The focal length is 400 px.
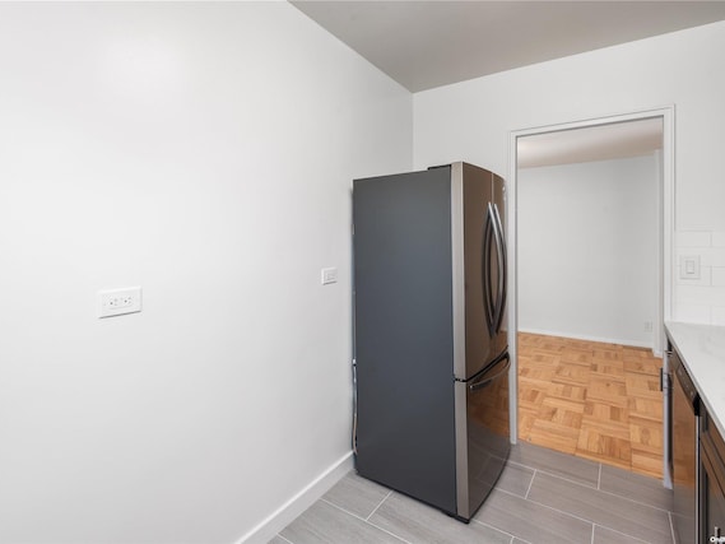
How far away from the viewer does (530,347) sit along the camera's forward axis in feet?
17.3

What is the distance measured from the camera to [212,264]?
1557 mm

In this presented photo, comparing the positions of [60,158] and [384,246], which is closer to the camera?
[60,158]

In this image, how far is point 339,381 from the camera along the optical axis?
2.31m

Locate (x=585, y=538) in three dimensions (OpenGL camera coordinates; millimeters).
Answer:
(1002, -1202, -1865)

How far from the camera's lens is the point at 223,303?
63.2 inches

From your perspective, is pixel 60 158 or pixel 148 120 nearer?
pixel 60 158

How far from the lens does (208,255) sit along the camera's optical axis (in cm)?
154

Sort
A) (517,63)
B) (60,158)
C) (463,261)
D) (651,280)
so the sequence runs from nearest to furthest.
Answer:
(60,158) → (463,261) → (517,63) → (651,280)

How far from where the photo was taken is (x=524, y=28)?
214cm

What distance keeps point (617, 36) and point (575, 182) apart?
373 cm

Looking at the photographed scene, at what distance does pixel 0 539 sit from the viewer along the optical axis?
103 centimetres

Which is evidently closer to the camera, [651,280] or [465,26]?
[465,26]

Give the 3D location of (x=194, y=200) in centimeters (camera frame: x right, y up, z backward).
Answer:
(-63, 27, -149)

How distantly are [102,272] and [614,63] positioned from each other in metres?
2.77

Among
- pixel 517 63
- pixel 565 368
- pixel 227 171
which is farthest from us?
pixel 565 368

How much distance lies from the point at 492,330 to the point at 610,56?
1705 mm

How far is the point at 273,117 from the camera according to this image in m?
1.82

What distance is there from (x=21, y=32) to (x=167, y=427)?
4.15 feet

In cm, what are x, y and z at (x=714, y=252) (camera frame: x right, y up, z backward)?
(180, 10, -214)

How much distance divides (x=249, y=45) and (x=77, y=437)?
62.3 inches

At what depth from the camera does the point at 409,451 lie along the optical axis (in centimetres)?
212

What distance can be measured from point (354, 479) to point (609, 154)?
492 cm
